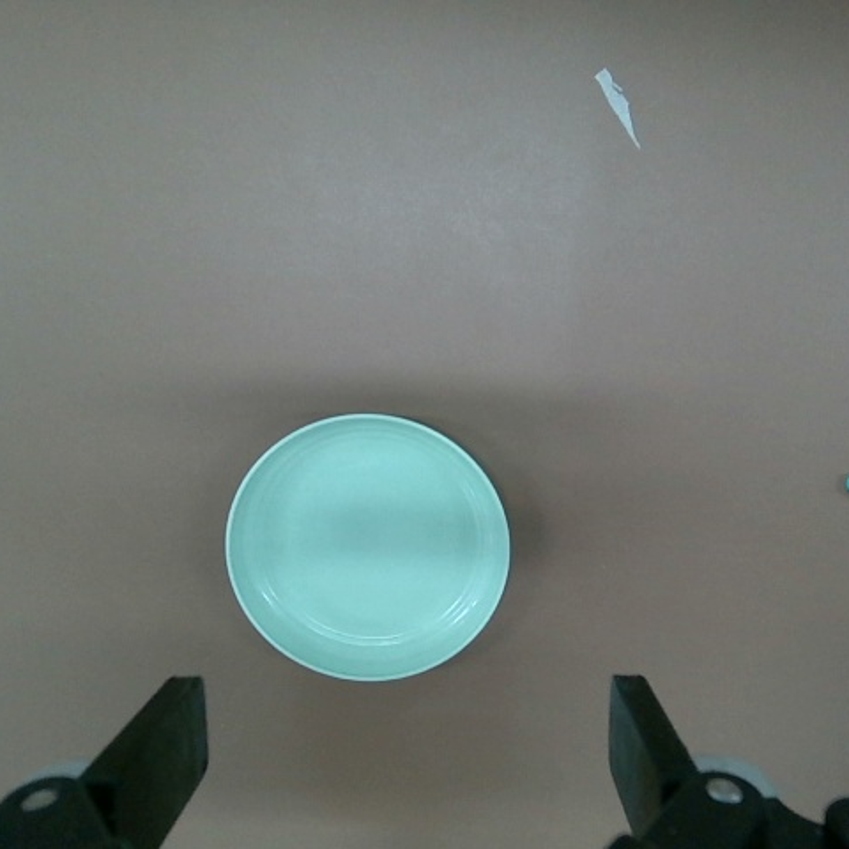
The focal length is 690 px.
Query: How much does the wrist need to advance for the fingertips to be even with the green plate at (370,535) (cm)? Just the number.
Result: 33.2
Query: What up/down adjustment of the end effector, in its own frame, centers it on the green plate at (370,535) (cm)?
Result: 4.2 down
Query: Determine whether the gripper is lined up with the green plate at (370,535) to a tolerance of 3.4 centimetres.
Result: Nope
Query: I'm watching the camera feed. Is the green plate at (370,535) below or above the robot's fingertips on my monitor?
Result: Above
